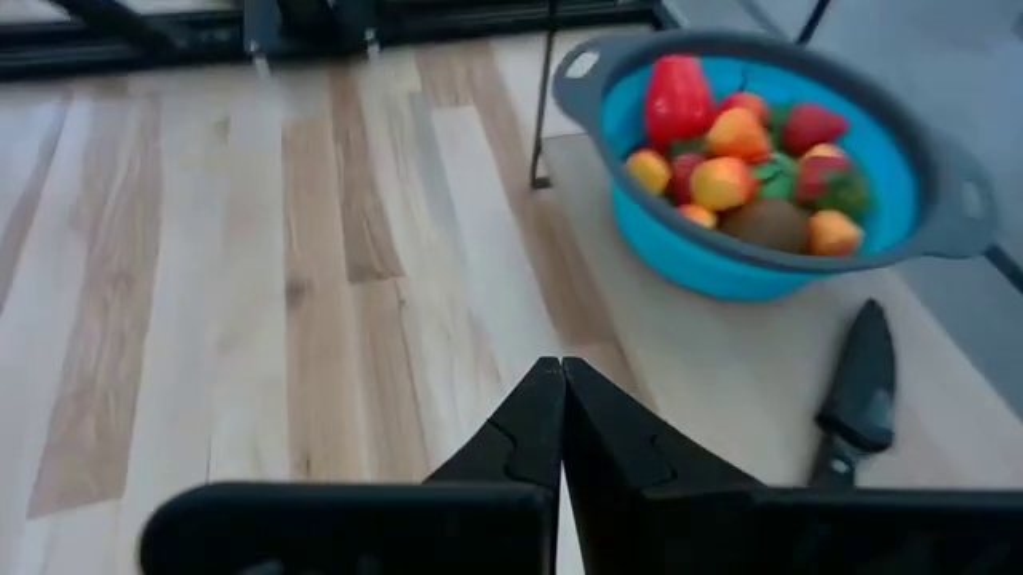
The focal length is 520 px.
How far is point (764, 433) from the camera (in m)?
0.28
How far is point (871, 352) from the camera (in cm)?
29.1
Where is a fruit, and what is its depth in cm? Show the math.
Location: (723, 184)
Endpoints: (691, 183), (755, 183)
Size in the image = 755 - 691 = 64 px
Real size: about 3.4 cm
Distance = focal length * real size / size in the image = 520 * 3.4 / 64 = 27.6 cm
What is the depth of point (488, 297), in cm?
37.0
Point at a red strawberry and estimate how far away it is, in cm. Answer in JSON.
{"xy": [816, 126], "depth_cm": 32.2}
